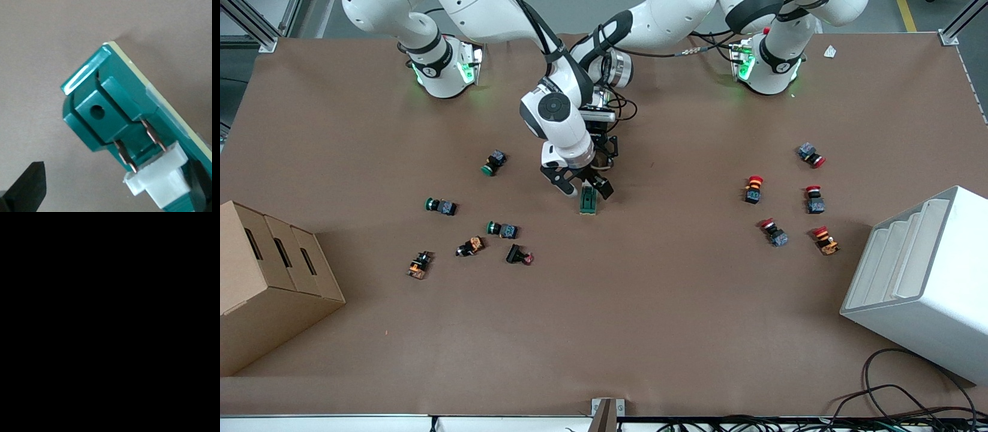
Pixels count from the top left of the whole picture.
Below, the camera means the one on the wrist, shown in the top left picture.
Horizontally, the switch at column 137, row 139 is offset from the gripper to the right.
